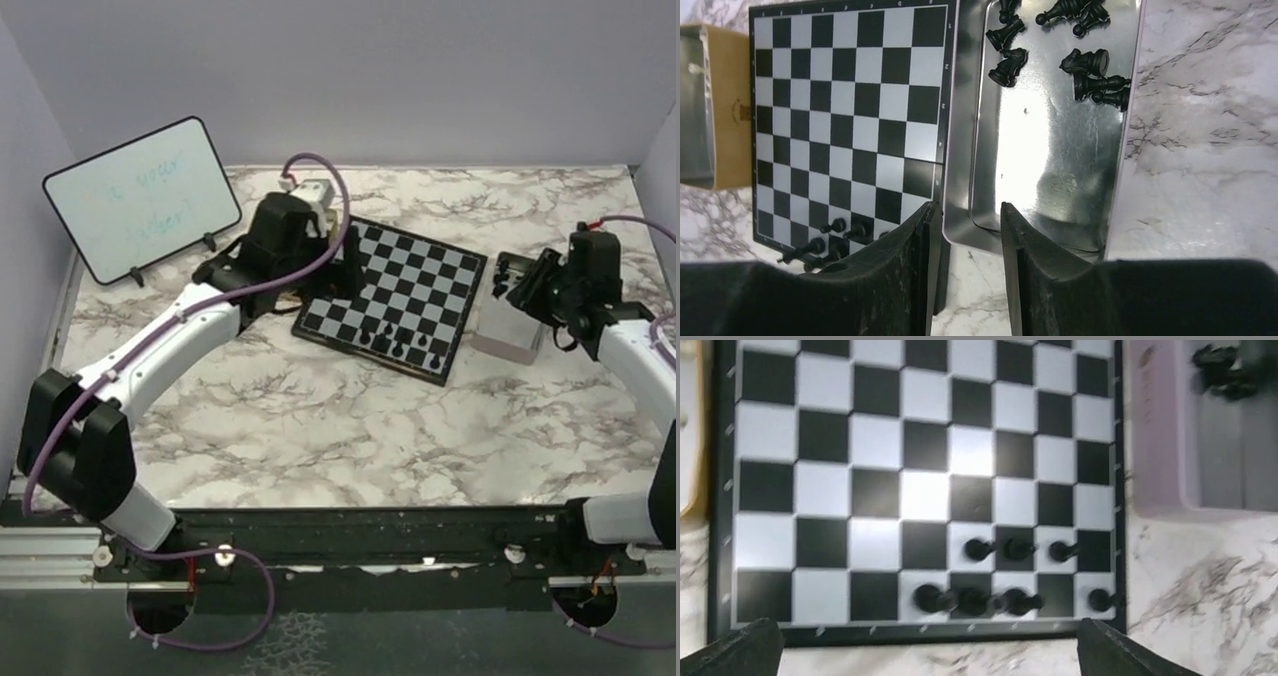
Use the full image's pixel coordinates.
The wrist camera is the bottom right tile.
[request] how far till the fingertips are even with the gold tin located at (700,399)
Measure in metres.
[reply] 0.168 m.
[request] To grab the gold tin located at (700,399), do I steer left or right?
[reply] Left.
